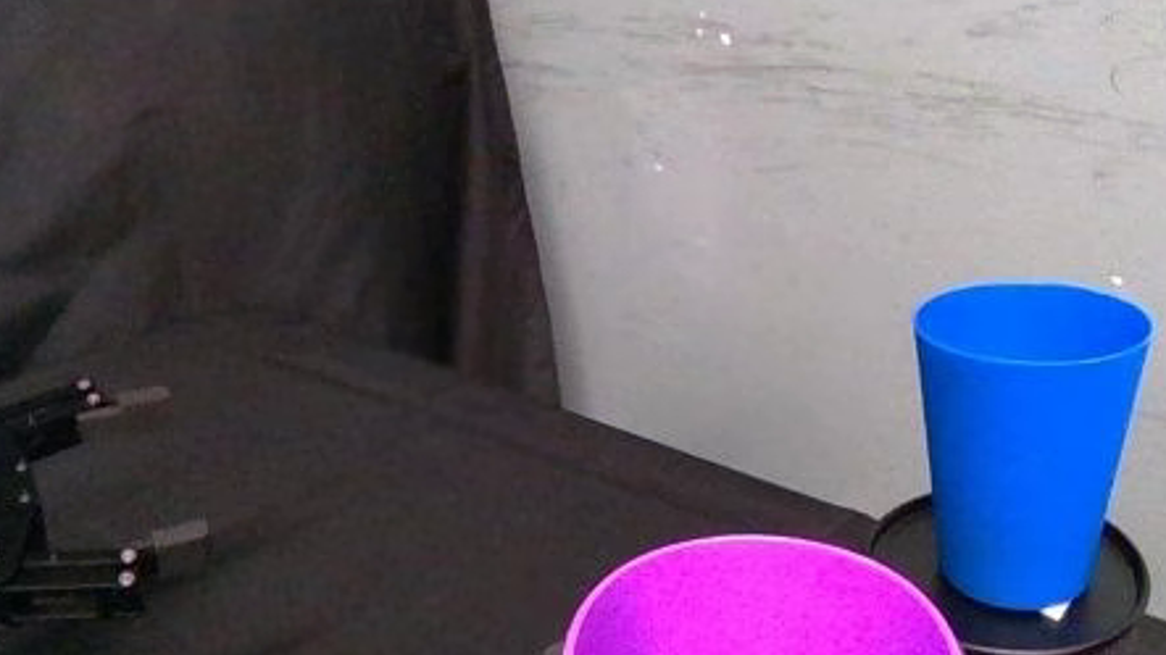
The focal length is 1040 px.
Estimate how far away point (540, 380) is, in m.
1.033
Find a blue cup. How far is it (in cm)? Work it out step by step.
Position in the image: (998, 503)
Edges: (1033, 285), (1033, 608)
Size in the image = 608 - 285 = 323 px
True size ≈ 9.6 cm
Distance from the camera = focal length × true size / size in the image = 1040 × 9.6 / 323 = 30.9 cm
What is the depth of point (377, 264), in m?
0.930
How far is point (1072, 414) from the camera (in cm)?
26.3
